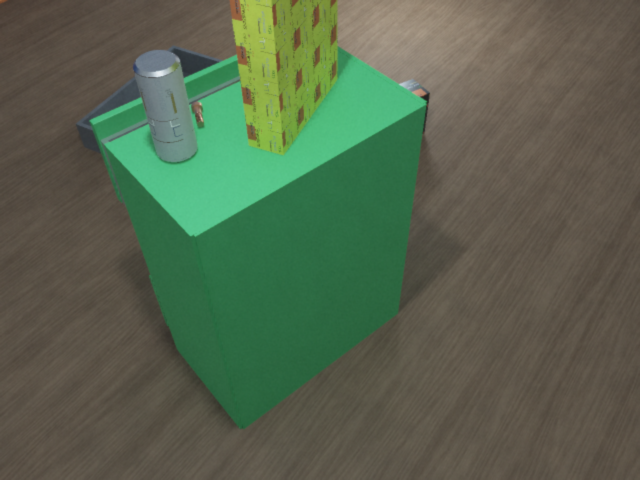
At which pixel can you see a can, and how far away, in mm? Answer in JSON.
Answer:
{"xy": [166, 105], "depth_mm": 725}

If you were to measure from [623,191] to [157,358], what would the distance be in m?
1.115

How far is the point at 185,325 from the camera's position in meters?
1.010

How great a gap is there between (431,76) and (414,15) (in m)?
0.341

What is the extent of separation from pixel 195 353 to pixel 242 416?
134 millimetres

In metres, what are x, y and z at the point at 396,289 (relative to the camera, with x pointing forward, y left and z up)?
(1.175, -0.144, -0.093)

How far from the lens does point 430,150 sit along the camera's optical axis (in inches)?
62.06

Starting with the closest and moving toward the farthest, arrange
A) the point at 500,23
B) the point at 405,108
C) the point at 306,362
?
the point at 405,108
the point at 306,362
the point at 500,23

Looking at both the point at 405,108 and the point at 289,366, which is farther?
the point at 289,366

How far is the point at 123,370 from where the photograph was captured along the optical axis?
3.858 feet

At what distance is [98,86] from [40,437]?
3.462ft

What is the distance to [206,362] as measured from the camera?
1029 mm

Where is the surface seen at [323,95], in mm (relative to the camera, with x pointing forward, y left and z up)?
(873, -5, 202)

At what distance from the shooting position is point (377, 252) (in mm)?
1034

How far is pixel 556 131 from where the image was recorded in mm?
1618

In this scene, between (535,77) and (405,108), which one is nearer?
(405,108)

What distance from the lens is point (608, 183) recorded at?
148.7cm

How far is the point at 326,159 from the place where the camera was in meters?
0.795
